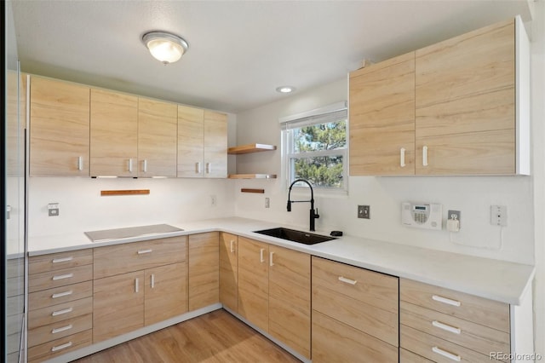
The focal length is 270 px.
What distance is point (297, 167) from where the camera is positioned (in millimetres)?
3119

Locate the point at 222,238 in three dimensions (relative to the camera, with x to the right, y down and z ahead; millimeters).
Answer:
(-526, 598, 2898)

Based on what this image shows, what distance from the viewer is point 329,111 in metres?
2.63

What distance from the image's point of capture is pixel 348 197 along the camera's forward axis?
2492mm

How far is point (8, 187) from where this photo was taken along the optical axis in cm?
67

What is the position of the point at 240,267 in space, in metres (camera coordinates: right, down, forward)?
(-0.31, 0.83, 2.65)

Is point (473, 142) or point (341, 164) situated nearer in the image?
point (473, 142)

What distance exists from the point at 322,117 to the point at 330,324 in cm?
185

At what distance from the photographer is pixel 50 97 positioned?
223 centimetres

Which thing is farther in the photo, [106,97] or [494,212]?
[106,97]

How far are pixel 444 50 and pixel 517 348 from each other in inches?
60.6

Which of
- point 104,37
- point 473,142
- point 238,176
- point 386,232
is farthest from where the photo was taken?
point 238,176

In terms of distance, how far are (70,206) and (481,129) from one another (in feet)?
10.6

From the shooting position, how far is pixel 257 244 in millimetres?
2443

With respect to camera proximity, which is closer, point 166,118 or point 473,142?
point 473,142

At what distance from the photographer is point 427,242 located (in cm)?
197

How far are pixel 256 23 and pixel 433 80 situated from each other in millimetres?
1113

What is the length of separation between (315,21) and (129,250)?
7.47ft

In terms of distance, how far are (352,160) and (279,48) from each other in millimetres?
966

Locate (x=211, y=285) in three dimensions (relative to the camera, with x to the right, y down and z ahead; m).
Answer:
(-0.64, 1.09, 2.87)

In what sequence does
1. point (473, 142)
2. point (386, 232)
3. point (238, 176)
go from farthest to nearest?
point (238, 176)
point (386, 232)
point (473, 142)

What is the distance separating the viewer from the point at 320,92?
2.75 m

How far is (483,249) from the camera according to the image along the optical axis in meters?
1.73
